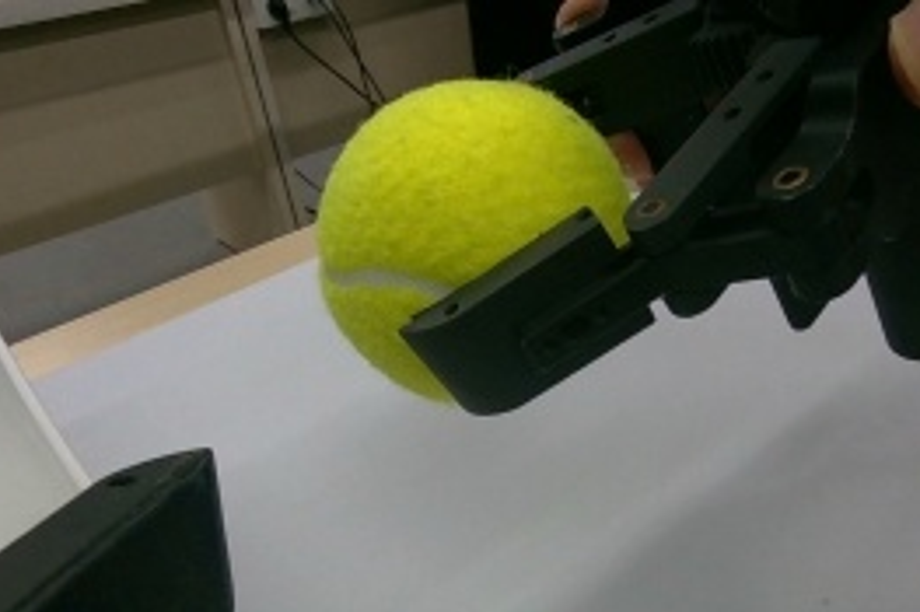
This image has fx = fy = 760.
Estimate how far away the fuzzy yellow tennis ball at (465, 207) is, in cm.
14.7
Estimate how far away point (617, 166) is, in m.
0.15
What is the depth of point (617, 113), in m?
0.19
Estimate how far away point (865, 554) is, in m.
0.26
